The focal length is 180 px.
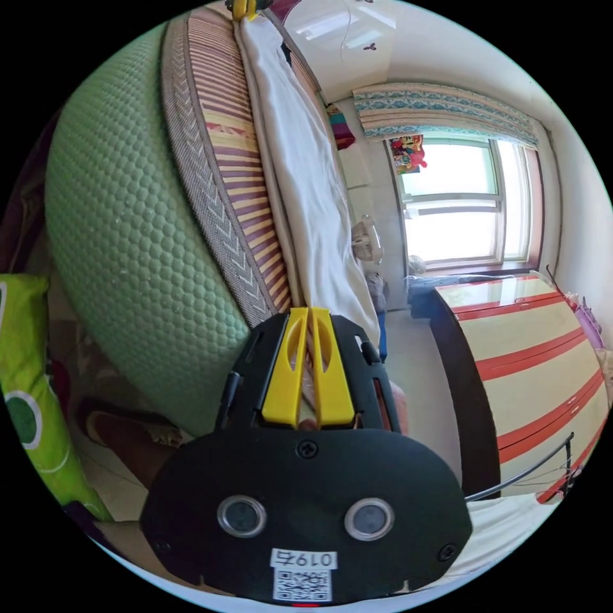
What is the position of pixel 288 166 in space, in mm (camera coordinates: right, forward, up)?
(-26, 176, 177)

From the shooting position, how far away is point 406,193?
163.7 centimetres

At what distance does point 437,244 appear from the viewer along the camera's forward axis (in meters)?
2.03

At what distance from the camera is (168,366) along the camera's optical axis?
108 mm

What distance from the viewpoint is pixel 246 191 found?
14.4 cm

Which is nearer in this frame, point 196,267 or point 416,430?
point 196,267

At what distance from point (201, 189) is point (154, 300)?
8.4 cm

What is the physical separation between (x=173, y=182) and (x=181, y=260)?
0.06 metres

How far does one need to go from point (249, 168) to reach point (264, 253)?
0.10 m

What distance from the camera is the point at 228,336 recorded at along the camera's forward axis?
13.2 cm

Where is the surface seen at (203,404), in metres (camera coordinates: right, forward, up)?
(-0.094, 0.129, -0.082)

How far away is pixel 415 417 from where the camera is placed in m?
1.24

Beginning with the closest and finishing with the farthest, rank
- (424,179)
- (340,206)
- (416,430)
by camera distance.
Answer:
(340,206)
(416,430)
(424,179)

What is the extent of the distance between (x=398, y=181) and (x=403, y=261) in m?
0.96

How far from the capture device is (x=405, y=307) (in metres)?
2.35

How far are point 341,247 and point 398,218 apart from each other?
184.0 cm

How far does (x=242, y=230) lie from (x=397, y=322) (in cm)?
243.3

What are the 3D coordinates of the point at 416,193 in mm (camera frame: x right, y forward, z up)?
(1313, 1697, 1449)

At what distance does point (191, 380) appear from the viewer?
0.12 metres

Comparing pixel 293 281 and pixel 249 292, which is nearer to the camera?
pixel 249 292

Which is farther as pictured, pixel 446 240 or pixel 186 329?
pixel 446 240

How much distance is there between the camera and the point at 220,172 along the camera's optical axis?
0.11 meters

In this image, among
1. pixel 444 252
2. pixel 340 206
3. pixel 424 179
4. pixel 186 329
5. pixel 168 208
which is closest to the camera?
pixel 168 208
